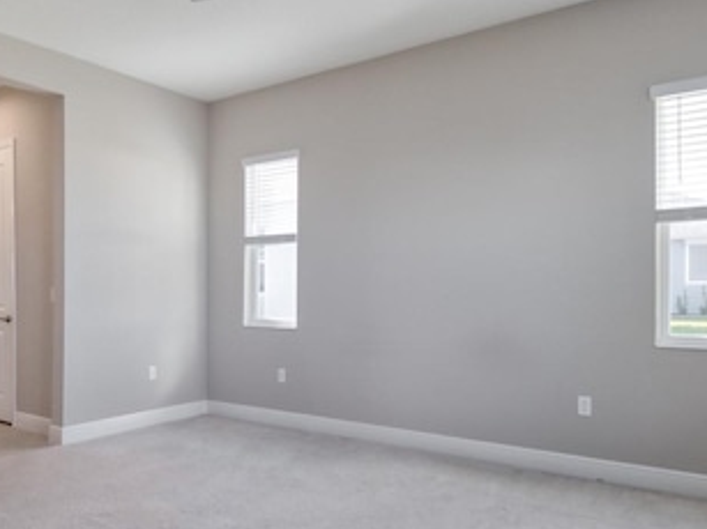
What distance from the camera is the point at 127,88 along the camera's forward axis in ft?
17.5

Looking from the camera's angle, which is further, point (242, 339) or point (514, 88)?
point (242, 339)

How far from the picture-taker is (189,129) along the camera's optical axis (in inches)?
234

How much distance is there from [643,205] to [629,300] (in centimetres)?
56

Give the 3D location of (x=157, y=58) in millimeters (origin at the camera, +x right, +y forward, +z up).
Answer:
(-1528, 4951, 1572)

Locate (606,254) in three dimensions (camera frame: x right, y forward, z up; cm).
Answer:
(153, 407, 5)

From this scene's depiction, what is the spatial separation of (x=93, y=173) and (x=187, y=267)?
1238 mm

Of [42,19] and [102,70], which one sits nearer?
[42,19]

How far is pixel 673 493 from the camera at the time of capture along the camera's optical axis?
148 inches

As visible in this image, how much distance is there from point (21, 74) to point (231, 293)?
2.45m

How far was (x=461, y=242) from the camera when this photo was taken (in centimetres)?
464

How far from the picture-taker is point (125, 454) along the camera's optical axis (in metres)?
4.37

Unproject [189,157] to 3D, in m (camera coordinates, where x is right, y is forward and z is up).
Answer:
(-1.54, 5.92, 0.98)

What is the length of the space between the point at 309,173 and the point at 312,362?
62.3 inches

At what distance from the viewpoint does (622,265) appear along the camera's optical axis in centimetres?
402

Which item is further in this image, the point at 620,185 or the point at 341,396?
the point at 341,396

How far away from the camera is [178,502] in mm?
3387

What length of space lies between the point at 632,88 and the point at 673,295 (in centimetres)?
125

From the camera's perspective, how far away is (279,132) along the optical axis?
18.5ft

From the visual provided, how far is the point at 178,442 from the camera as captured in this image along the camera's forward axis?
4.73m

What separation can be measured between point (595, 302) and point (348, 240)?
6.30 feet
